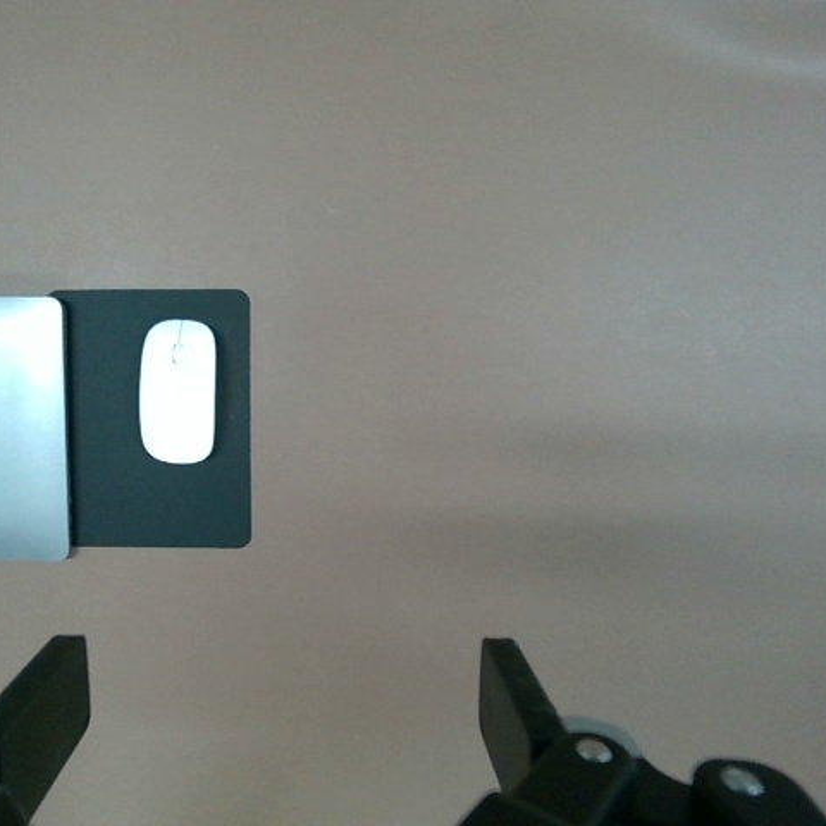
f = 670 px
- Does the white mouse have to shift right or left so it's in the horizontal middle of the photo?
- Right
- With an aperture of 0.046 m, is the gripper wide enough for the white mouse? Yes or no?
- No
